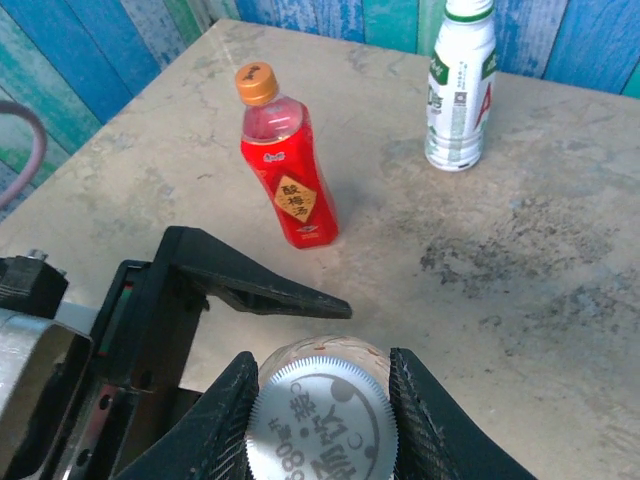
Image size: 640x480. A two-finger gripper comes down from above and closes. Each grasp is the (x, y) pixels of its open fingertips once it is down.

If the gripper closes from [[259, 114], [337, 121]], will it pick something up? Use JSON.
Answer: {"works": false, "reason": "finger_hits_object"}

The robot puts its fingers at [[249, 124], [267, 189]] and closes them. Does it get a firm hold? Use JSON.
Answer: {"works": false, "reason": "finger_hits_object"}

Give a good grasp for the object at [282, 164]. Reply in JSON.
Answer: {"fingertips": [[220, 124], [313, 92]]}

